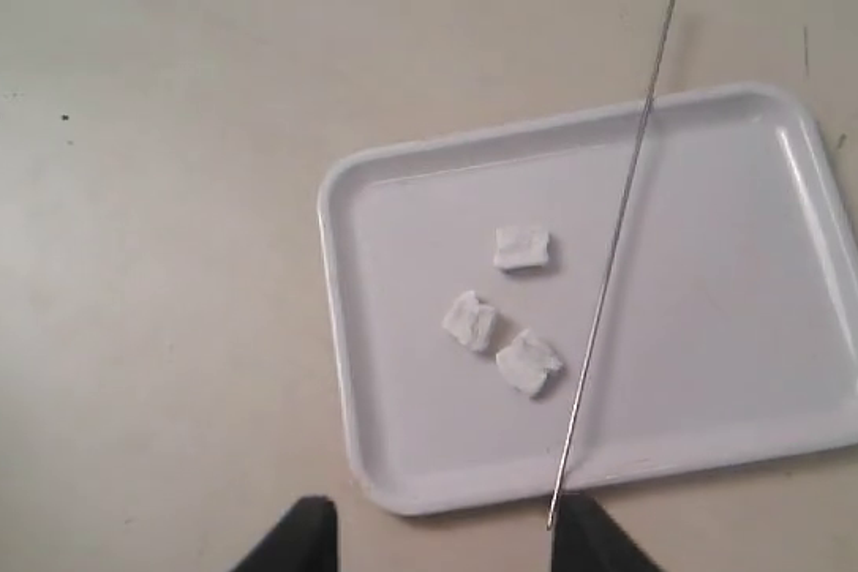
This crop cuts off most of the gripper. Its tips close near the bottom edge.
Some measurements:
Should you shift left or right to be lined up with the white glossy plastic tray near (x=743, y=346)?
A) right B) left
A

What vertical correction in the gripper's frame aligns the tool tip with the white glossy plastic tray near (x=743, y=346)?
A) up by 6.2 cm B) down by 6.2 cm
B

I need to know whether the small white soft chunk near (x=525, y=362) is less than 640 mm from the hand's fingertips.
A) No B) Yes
B

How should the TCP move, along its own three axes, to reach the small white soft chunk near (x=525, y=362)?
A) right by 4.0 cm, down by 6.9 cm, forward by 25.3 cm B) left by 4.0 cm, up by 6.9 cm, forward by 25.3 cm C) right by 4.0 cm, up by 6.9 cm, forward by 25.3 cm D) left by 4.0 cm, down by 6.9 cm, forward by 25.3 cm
A

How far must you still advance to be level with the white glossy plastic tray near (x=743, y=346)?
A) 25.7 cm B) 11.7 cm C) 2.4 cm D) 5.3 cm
A

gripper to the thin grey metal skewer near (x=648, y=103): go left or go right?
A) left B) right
B

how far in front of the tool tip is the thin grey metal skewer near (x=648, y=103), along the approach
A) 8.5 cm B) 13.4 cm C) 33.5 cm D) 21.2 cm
C

